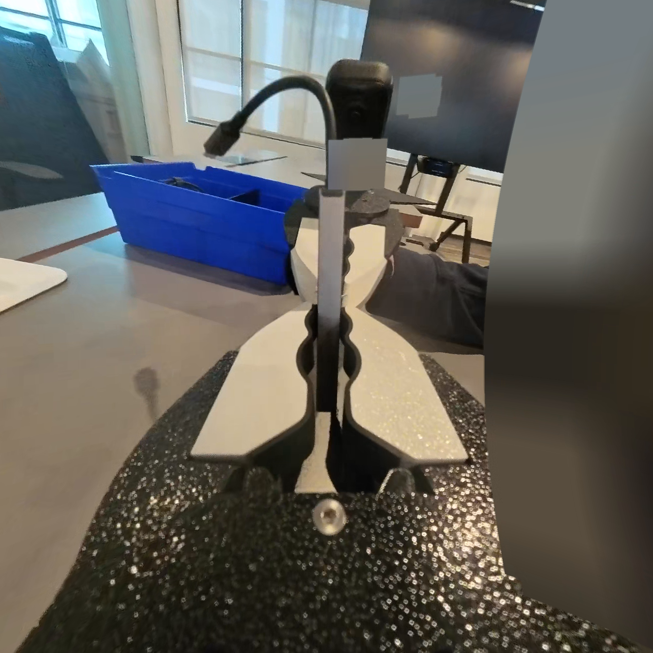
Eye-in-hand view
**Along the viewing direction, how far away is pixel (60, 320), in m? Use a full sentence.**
The image puts pixel (60, 320) at a depth of 0.261 meters.

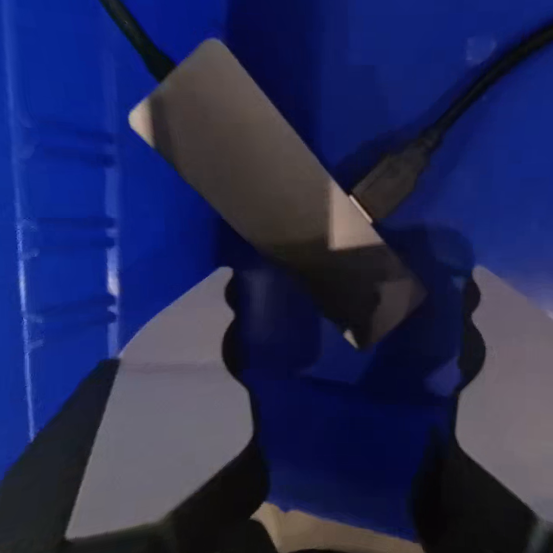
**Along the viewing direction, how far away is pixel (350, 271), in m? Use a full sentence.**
The image puts pixel (350, 271) at a depth of 0.134 meters.

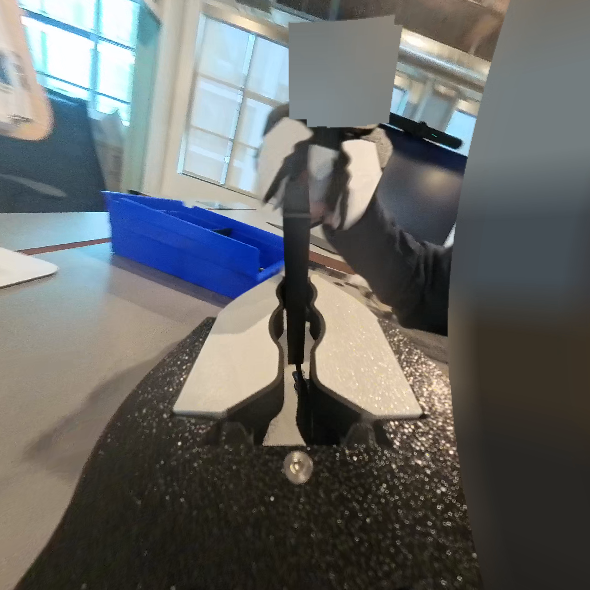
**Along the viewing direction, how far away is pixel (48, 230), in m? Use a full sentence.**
The image puts pixel (48, 230) at a depth of 0.450 meters.

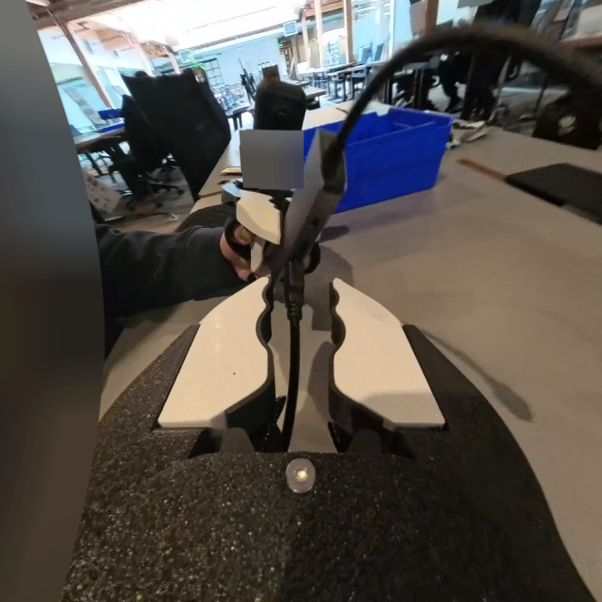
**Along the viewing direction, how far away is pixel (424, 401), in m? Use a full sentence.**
The image puts pixel (424, 401) at a depth of 0.066 meters.

